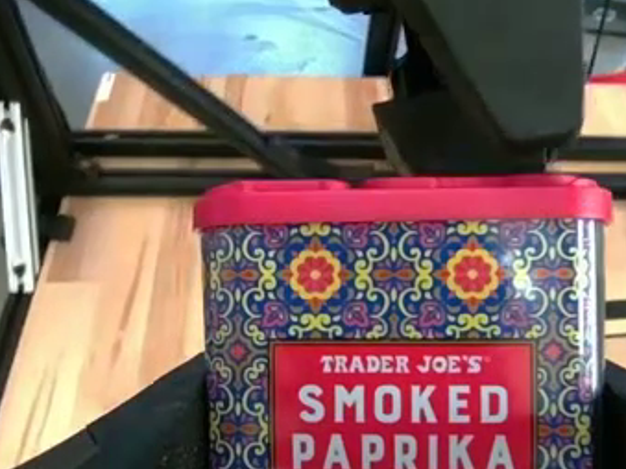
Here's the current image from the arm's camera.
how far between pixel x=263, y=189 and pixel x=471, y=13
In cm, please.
3.6 centimetres.
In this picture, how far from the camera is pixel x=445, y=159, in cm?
13.7 centimetres.
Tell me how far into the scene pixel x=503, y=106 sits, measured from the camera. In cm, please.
7.5 centimetres.
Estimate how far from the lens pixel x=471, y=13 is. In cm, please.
7.6 centimetres.
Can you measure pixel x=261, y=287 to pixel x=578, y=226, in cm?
4.5 centimetres.
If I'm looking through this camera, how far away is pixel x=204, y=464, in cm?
8.5 centimetres.
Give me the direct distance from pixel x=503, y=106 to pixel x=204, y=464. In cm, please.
6.4 centimetres.
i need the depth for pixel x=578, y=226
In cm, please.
8.1 centimetres.
